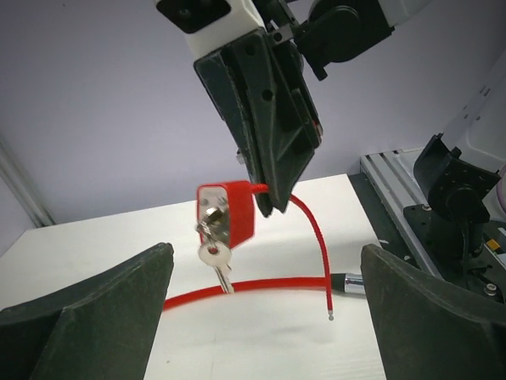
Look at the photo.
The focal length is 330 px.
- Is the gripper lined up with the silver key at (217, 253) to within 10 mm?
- No.
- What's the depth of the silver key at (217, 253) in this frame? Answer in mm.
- 153 mm.
